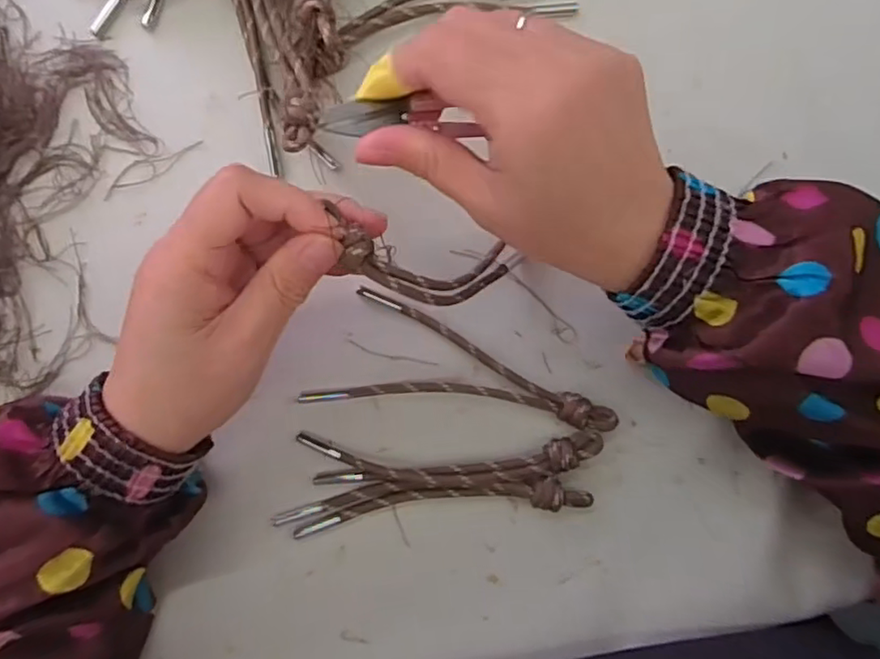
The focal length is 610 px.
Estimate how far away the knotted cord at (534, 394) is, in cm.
29.9
